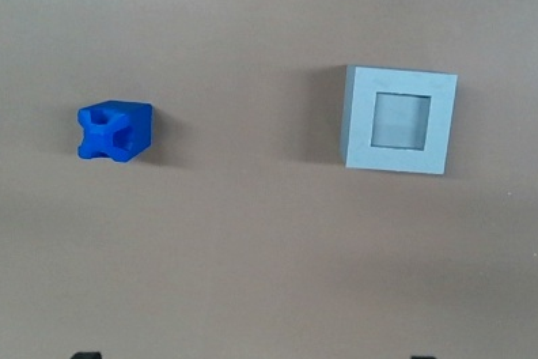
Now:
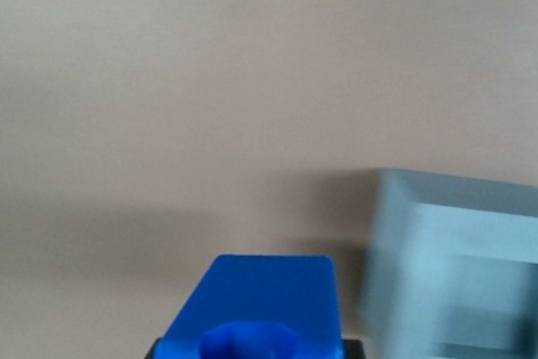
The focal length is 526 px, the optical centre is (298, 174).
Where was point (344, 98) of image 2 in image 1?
[321, 26]
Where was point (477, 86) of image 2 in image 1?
[394, 15]
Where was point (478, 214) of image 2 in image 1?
[385, 71]
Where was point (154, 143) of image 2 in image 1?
[218, 57]
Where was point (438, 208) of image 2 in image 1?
[364, 69]
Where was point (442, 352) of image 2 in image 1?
[373, 145]
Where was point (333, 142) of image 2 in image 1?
[316, 51]
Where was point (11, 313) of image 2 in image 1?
[141, 160]
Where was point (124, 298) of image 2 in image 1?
[204, 148]
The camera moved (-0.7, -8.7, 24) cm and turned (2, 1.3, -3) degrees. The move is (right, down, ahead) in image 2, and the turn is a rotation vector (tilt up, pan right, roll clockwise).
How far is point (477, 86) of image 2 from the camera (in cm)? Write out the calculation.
Match in image 1: (394, 15)
Lens distortion: small
Corrected for the turn = (394, 15) rotated by (-2, -1.3, 3) degrees = (388, 40)
Disparity in x = 388 - 477 = -89 px
Pixels from centre = 388 - 298 = 90 px
Depth = (focal length * move right - pixels from centre * move ahead) / disparity = (526 * (-0.7) - 90 * 24) / (-89) = (-368.2 - 2160) / (-89) = -2528.2 / (-89) = 28.4 cm
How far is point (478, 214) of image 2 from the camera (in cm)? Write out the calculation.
Match in image 1: (385, 71)
Lens distortion: small
Corrected for the turn = (385, 71) rotated by (-2, -1.3, 3) degrees = (377, 95)
Disparity in y = 95 - 214 = -119 px
Pixels from centre = 95 - 174 = -79 px
Depth = (focal length * move down - pixels from centre * move ahead) / disparity = (526 * (-8.7) - (-79) * 24) / (-119) = (-4576.2 - (-1896)) / (-119) = -2680.2 / (-119) = 22.5 cm
